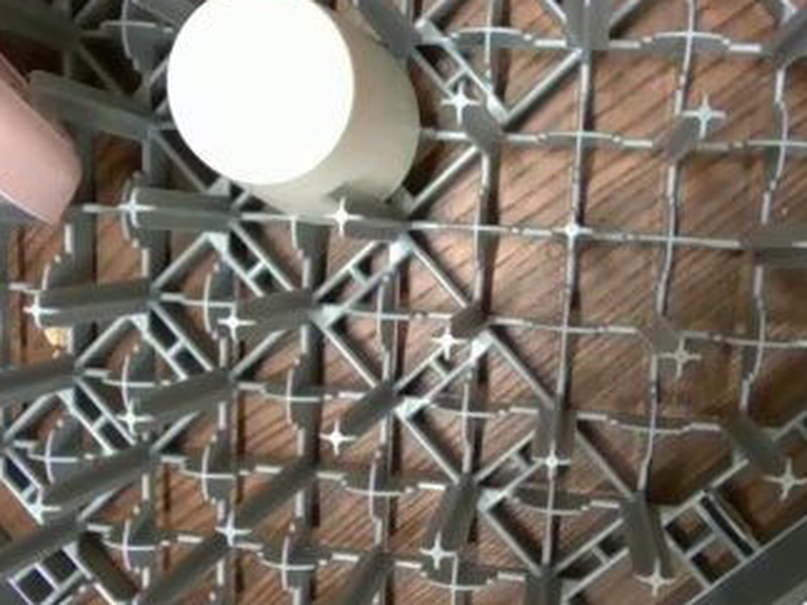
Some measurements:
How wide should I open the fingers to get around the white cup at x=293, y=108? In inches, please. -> 2.2 inches
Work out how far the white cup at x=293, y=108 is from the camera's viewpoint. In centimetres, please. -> 23.9 centimetres
